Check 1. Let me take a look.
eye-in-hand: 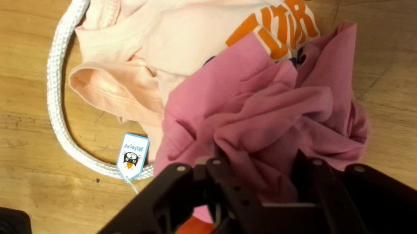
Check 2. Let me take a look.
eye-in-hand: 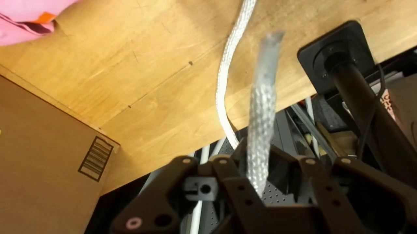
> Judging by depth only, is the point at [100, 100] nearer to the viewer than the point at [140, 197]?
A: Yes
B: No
B
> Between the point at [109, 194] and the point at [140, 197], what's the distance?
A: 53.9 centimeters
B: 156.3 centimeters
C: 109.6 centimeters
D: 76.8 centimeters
D
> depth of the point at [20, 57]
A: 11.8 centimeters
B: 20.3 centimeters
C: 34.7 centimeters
C
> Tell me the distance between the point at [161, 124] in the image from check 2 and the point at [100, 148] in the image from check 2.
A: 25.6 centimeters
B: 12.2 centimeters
B
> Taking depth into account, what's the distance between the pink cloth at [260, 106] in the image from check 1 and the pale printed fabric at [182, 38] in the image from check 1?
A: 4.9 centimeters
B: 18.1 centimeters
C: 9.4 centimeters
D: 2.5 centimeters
C
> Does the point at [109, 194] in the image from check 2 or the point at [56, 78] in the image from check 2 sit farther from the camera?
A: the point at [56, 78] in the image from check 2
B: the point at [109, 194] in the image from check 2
B
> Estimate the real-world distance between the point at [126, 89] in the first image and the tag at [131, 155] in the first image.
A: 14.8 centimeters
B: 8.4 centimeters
B
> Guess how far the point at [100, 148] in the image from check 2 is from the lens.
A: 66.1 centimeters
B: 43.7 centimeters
B
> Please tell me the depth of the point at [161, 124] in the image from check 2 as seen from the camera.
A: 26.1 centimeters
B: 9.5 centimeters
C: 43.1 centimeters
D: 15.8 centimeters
C
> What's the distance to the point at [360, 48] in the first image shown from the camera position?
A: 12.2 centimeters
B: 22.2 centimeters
B
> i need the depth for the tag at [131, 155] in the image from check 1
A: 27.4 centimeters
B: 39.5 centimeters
A
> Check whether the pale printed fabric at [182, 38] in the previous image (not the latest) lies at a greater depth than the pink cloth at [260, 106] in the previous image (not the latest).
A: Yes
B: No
A
